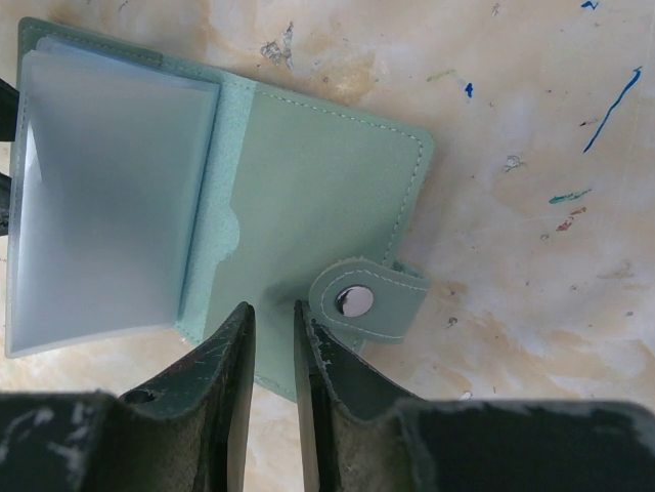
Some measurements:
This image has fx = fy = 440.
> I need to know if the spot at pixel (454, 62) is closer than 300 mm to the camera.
yep
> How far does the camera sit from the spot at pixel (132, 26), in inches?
6.0 in
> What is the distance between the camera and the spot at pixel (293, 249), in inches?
5.9 in
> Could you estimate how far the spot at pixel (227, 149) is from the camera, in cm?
15.2 cm
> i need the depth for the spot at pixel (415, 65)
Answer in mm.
139 mm
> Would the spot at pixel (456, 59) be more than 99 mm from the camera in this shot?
yep
